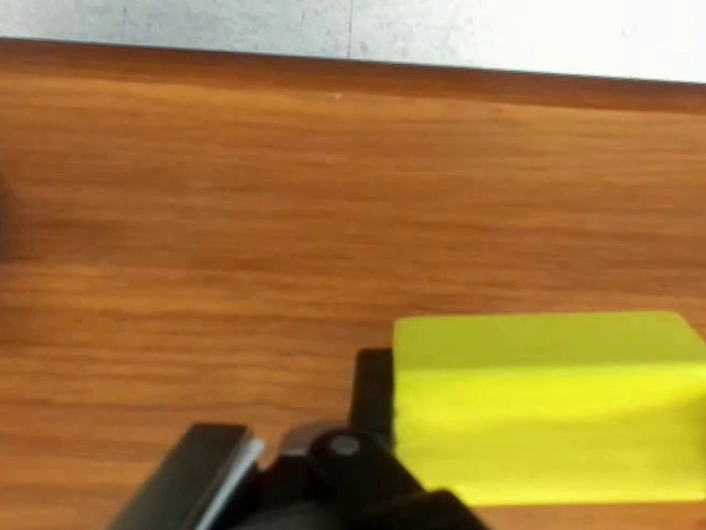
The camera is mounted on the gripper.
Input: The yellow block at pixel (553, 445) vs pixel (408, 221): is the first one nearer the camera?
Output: yes
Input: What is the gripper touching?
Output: It appears to be touching a yellow block.
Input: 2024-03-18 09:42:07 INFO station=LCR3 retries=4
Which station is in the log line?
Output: LCR3
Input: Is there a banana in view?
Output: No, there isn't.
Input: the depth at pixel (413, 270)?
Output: roughly 22.3 centimeters
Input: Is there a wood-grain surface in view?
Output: Yes, there is.
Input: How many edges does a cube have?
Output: Twelve.
